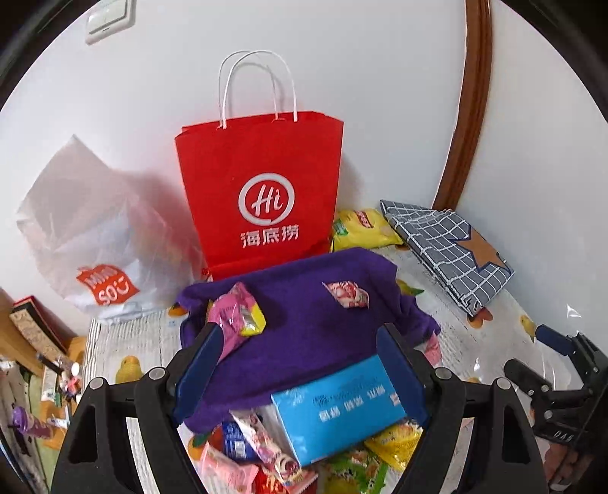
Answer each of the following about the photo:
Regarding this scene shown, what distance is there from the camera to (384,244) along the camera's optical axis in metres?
0.491

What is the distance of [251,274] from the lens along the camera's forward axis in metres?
0.385

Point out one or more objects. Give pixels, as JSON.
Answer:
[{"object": "clear plastic bag", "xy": [95, 235]}]

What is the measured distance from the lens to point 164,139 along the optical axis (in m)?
0.292

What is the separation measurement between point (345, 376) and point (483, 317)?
0.329 meters

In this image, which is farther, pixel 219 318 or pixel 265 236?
pixel 265 236

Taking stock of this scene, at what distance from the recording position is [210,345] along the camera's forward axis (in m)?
0.094

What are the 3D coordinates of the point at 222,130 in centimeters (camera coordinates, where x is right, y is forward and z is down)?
(-9.5, 24.3, -16.3)

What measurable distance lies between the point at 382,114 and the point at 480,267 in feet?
1.332

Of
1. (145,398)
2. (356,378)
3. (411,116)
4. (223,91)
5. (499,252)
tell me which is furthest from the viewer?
(499,252)

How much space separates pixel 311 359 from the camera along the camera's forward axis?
308 millimetres

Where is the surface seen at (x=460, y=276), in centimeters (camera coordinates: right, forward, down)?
(33.0, 39.6, 2.6)

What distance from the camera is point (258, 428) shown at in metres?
0.217

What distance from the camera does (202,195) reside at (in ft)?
0.959

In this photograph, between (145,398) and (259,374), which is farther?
(259,374)

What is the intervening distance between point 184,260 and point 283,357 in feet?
0.741

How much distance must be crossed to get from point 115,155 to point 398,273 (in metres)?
0.564

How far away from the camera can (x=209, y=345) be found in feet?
0.304
